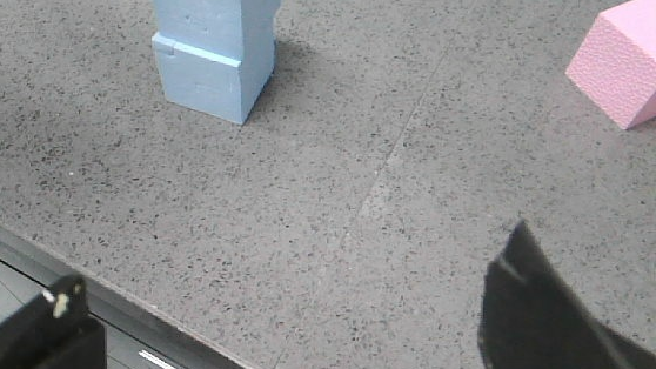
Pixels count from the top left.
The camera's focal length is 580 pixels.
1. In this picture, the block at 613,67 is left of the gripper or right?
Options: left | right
right
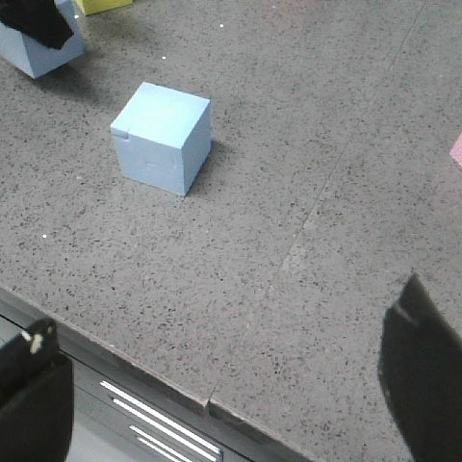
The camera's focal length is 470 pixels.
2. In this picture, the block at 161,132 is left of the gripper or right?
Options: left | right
left
